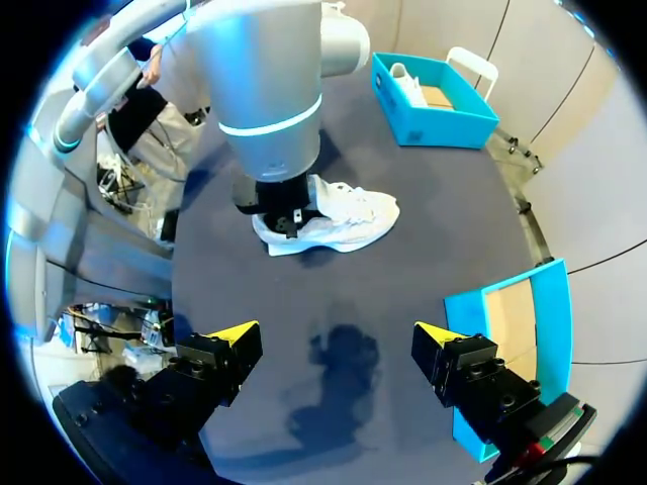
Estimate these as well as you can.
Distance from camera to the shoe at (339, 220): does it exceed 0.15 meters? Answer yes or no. yes
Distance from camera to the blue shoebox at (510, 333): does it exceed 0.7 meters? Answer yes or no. no
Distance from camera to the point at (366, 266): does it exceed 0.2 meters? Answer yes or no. yes
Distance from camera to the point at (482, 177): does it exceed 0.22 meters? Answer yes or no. yes
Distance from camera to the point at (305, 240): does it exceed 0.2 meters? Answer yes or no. yes
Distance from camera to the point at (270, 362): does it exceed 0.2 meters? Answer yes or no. yes
